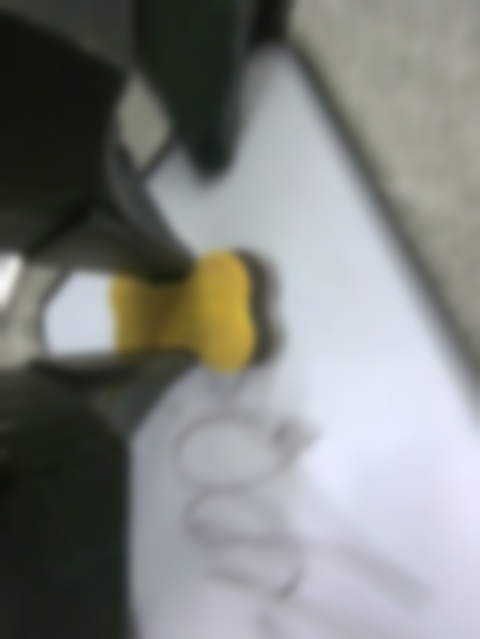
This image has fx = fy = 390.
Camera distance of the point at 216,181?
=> 14.3 cm
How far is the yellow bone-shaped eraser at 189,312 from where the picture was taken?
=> 12.7 cm
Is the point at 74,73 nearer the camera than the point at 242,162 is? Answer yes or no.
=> yes
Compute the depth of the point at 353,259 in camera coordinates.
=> 12.1 cm
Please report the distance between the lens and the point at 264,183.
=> 13.5 cm
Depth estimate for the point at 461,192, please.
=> 28.7 cm
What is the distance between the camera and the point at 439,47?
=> 32.2 cm
